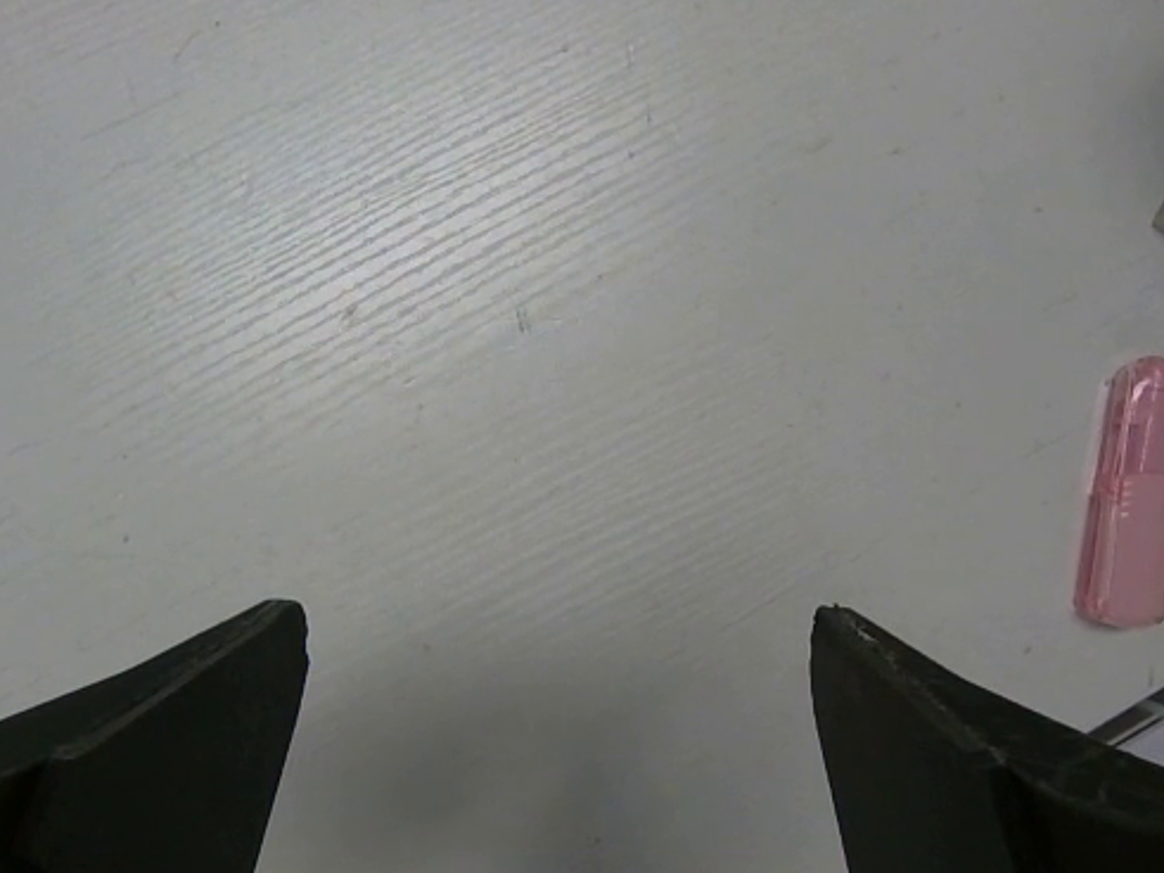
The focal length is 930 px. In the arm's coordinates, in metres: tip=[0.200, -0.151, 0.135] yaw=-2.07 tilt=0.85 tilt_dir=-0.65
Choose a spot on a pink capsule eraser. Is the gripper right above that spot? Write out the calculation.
Pink capsule eraser: pixel (1139, 470)
Going straight down, the gripper lands at: (499, 557)
Error right in the picture ≈ 0.199 m
Error up in the picture ≈ 0.026 m
Picture right, in the arm's axes = (cos(yaw), sin(yaw)) = (cos(-2.07), sin(-2.07)) = (-0.479, -0.878)
Picture up, in the arm's axes = (-sin(yaw), cos(yaw)) = (0.878, -0.479)
Move = error right × picture right + error up × picture up = 0.199 × (-0.479, -0.878) + 0.026 × (0.878, -0.479) = (-0.072, -0.187) m
New position = tip + move = (0.200, -0.151) + (-0.072, -0.187) = (0.128, -0.338) m
Distance to move = √((-0.072)² + (-0.187)²) = 0.200 m
Lined up (within 0.02 m)? 0.200 ≥ 0.02, so no
